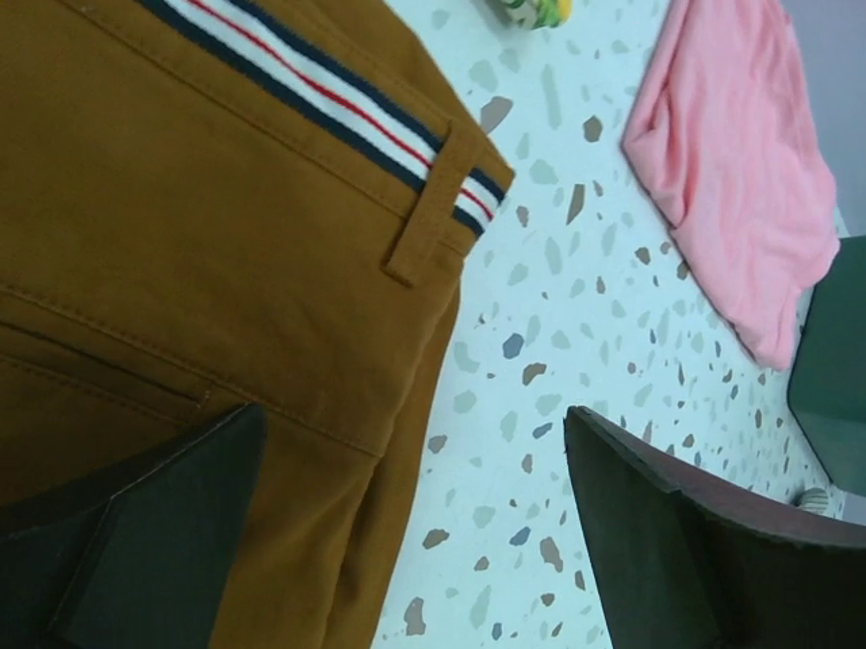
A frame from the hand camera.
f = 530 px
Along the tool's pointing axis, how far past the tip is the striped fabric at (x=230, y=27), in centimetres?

6.2 cm

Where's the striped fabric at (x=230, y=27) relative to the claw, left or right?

Left

